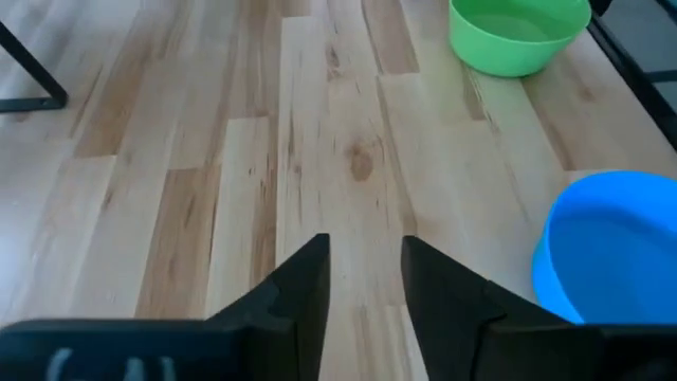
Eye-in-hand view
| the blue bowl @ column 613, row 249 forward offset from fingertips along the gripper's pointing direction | 0.103 m |
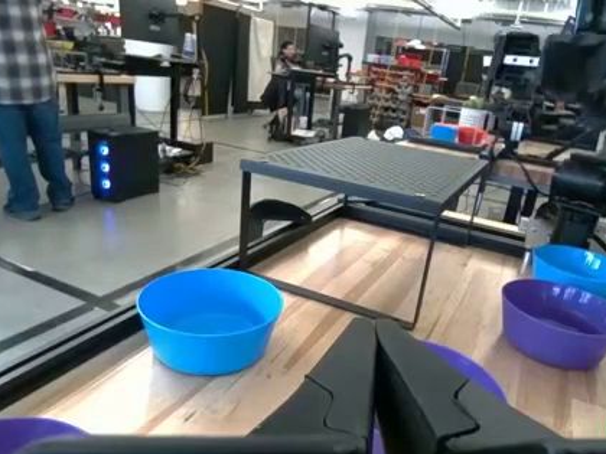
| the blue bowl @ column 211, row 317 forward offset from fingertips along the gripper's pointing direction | 0.290 m |
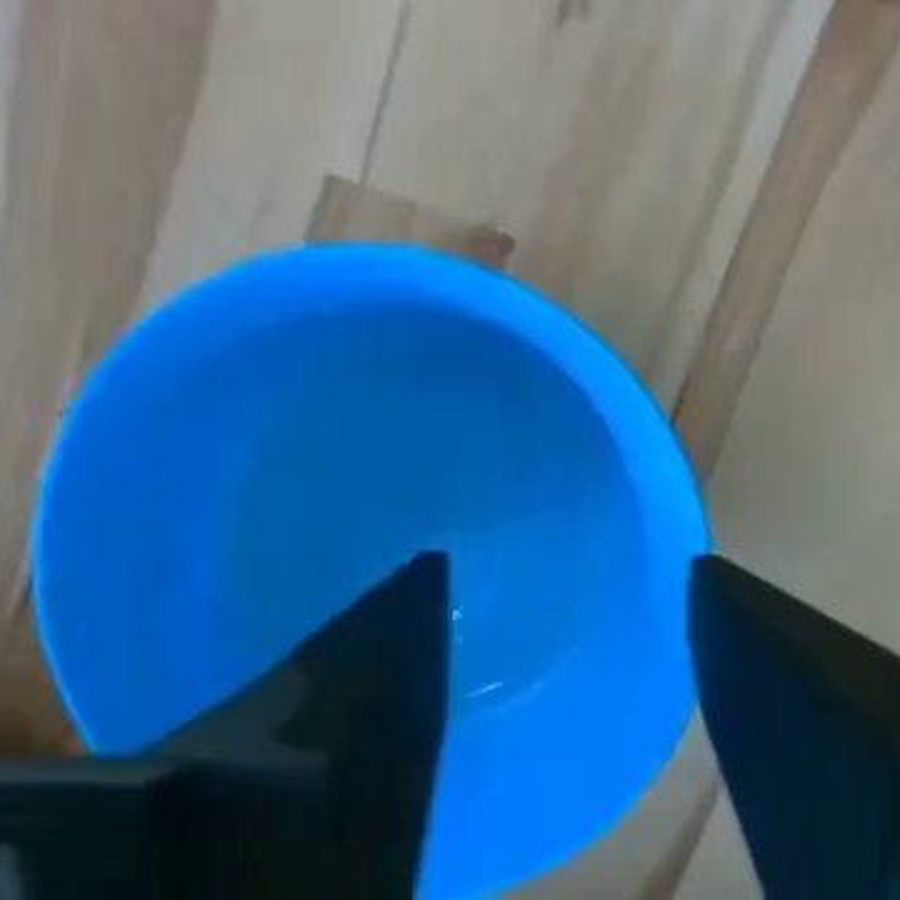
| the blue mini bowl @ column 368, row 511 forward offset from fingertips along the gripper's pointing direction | 0.053 m |
